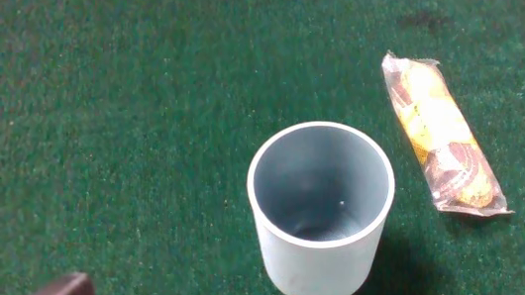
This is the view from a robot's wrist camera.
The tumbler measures 7.0 centimetres across.
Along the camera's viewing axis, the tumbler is 38.2 centimetres out.
